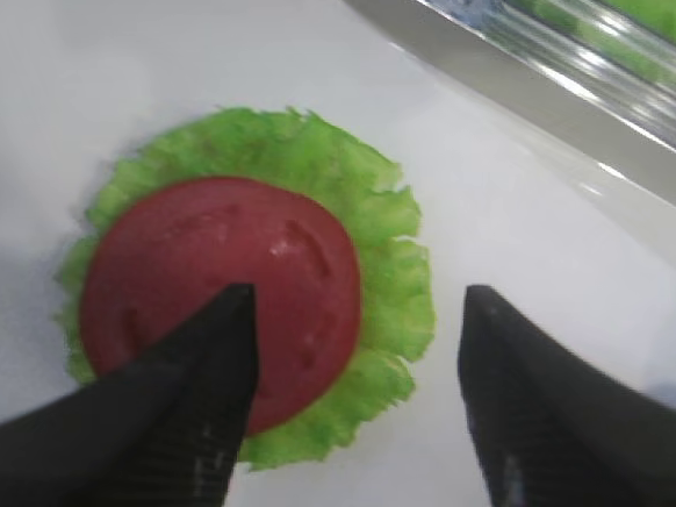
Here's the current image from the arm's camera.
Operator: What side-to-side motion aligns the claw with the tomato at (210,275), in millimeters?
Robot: About 45 millimeters left, I think.
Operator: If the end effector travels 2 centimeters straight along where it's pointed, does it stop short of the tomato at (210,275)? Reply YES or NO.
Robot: YES.
